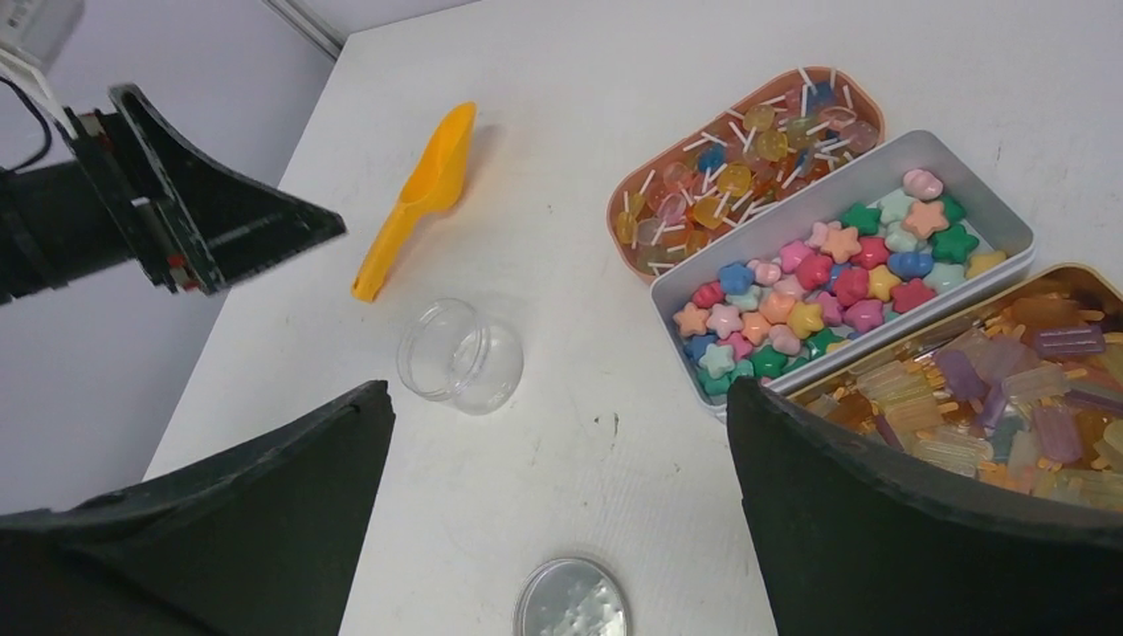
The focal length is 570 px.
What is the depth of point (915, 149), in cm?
33.3
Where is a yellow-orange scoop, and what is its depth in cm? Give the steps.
Location: (435, 186)
Edges: (368, 301), (474, 115)
Span in the image = sqrt((474 - 368)^2 + (301 - 115)^2) = 214 px
Actual span: about 21.7 cm
Depth = focal length * actual span / span in the image = 570 * 21.7 / 214 = 57.8 cm
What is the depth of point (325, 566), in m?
0.11
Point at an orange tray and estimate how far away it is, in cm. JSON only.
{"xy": [785, 80], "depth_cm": 39.5}
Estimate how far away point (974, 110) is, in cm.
36.8
